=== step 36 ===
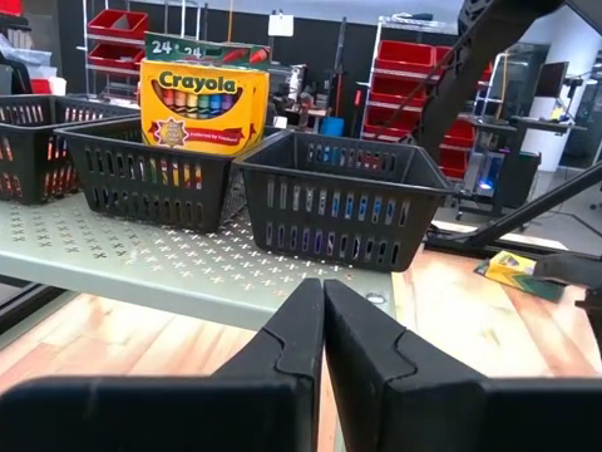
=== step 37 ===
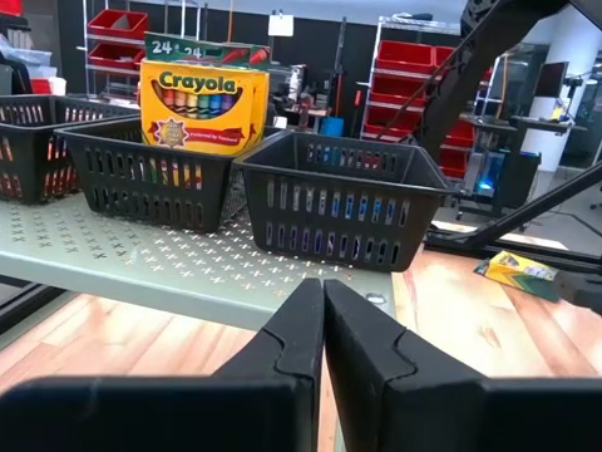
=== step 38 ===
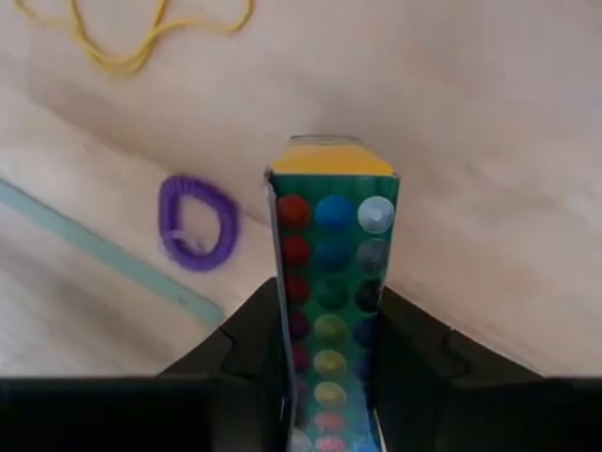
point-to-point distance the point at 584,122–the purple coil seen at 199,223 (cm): 17.5
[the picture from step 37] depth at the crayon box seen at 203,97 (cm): 26.5
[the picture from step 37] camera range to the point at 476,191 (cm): 378.4
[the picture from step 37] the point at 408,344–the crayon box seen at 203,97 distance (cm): 23.7
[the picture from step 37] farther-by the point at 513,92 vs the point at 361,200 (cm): 373.5
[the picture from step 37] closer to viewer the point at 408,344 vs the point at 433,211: point at 408,344
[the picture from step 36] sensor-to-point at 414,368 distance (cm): 6.1
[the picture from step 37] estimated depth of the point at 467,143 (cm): 388.8
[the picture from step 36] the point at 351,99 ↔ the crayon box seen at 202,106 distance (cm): 411.9
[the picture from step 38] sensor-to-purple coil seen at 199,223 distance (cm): 21.7
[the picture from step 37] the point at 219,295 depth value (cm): 18.6
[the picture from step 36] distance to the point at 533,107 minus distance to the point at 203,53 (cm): 336.4
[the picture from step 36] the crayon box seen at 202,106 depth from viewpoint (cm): 26.7
